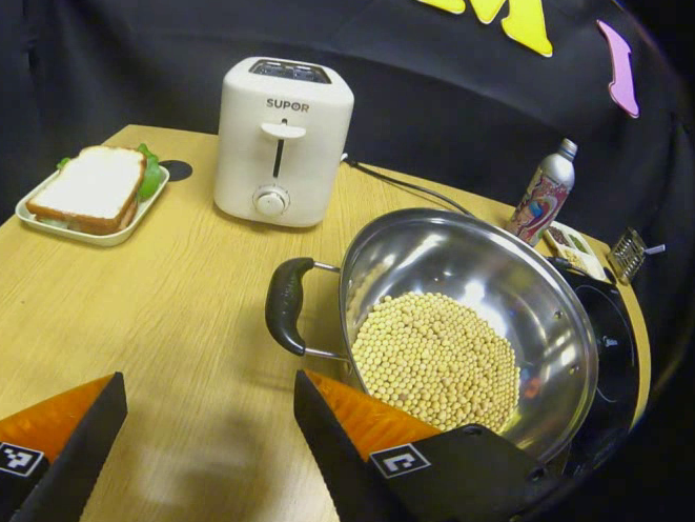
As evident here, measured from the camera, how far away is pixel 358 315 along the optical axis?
0.857ft

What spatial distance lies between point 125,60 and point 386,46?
1.449 feet

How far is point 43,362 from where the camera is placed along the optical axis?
0.462 ft

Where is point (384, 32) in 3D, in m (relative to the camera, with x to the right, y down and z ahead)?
(0.107, -0.419, 0.447)

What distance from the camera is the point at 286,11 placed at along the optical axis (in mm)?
390

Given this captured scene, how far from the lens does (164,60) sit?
1.283ft

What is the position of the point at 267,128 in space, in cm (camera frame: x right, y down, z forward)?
(-5.6, -11.7, 23.9)

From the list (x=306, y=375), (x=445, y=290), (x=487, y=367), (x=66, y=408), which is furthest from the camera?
(x=445, y=290)

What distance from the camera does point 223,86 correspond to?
0.746 feet

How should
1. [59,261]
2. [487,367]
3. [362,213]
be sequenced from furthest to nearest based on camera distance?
[362,213], [487,367], [59,261]

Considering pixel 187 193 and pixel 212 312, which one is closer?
pixel 212 312

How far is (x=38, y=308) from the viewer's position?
0.534 feet

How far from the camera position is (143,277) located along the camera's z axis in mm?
224

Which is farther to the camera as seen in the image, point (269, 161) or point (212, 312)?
point (269, 161)

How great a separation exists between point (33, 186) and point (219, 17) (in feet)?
1.595

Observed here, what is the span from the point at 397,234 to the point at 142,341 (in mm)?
218

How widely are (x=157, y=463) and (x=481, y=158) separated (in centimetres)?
72.9

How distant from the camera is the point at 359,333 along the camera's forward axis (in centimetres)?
25.3

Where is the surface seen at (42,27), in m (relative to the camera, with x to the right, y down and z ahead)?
(-0.447, -0.455, 0.246)

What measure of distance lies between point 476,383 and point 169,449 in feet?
0.751

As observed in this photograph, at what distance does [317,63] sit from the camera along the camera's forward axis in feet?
1.534

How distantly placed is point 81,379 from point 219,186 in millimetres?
223
